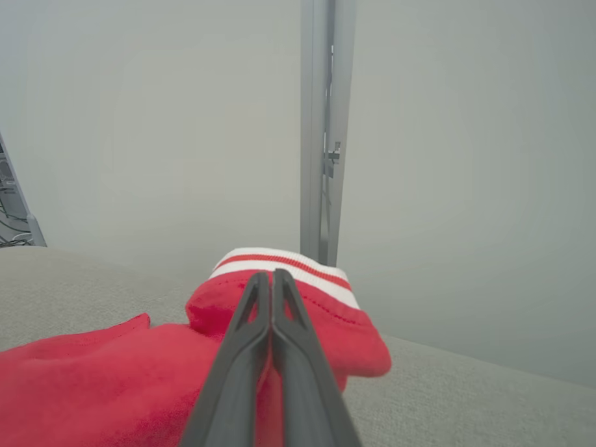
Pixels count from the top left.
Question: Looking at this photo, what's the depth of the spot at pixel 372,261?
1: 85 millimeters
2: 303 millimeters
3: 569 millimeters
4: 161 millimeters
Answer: 3

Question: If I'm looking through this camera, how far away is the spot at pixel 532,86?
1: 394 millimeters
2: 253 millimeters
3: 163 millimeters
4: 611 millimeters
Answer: 1

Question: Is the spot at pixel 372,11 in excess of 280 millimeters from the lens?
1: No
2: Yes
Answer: 2

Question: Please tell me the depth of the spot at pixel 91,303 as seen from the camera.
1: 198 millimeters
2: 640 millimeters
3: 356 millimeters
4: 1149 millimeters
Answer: 3

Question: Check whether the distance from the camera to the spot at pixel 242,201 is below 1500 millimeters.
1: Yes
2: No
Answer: 1

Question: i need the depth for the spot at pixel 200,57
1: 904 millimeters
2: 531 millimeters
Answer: 2

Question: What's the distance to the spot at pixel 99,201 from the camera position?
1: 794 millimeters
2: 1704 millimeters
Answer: 1

